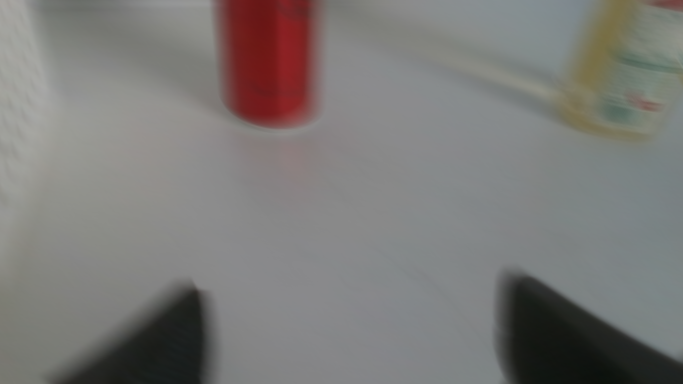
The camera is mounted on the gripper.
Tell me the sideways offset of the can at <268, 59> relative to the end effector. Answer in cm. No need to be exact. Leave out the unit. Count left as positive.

5

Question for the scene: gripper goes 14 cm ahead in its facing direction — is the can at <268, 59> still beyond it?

yes

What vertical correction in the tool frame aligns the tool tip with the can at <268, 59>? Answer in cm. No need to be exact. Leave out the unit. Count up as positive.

4

